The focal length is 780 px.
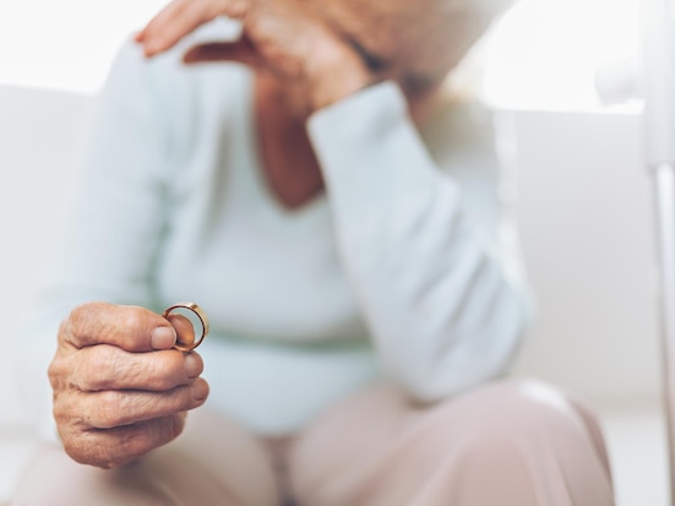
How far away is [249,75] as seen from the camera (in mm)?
738

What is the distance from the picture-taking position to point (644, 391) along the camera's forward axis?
1.28 m

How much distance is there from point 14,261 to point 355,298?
0.31m

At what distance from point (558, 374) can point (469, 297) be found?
2.23 ft

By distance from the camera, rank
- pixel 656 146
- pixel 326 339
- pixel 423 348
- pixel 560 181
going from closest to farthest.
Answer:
pixel 656 146
pixel 423 348
pixel 326 339
pixel 560 181

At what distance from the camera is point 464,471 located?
1.67 ft

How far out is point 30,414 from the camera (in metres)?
0.57

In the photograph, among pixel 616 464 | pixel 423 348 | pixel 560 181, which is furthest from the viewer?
pixel 560 181

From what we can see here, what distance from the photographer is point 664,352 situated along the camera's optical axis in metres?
0.54

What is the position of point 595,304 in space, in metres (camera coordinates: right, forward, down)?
(0.44, 1.32, 0.09)

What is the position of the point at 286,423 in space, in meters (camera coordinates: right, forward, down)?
(-0.05, 0.73, 0.16)

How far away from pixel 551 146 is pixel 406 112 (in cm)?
60

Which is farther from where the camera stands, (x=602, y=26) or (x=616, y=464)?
(x=616, y=464)

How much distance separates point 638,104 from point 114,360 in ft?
1.48

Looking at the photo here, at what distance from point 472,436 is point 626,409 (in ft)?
2.72

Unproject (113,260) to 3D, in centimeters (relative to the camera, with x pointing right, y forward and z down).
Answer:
(-19, 65, 1)

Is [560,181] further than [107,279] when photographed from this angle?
Yes

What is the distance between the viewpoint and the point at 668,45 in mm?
522

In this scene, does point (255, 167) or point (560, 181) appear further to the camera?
point (560, 181)

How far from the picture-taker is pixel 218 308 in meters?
0.72

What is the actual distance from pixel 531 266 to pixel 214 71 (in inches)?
28.6

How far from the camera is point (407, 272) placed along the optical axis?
0.63 m

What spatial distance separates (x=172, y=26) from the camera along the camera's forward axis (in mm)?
419
